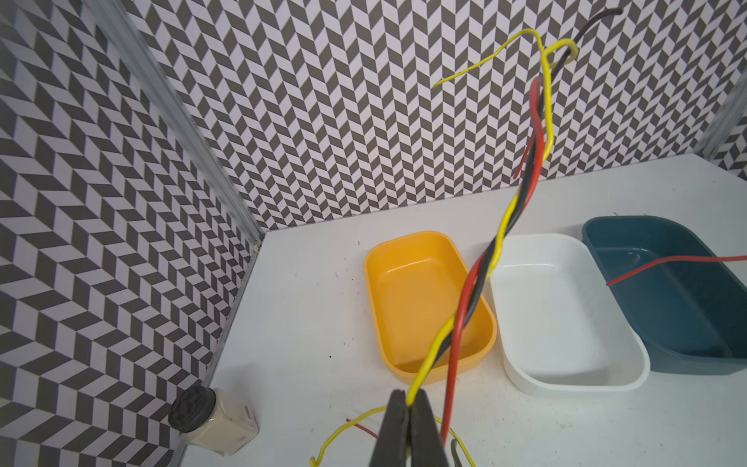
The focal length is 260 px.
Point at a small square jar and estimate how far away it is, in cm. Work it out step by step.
Position in the image: (214, 420)
Edges: (175, 399), (248, 442)
Size in the image = √((248 - 175)² + (442 - 399)²) = 85 px
Actual size ≈ 10.4 cm
Distance from the camera = focal length · actual size / size in the image = 260 · 10.4 / 85 = 31.8 cm
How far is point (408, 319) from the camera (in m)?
0.442
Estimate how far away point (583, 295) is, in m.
0.429
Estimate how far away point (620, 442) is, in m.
0.306
